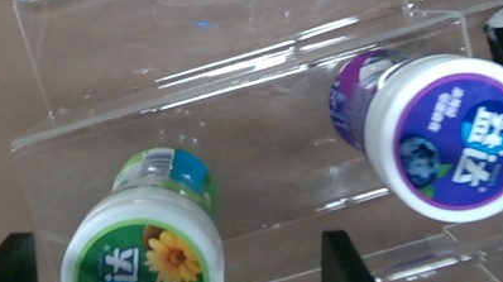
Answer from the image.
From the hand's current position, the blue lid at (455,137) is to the right.
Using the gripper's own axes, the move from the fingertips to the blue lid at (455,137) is 9 cm to the right, 3 cm up and 1 cm forward.
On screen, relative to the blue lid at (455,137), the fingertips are lower.
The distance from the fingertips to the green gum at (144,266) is 2 cm.
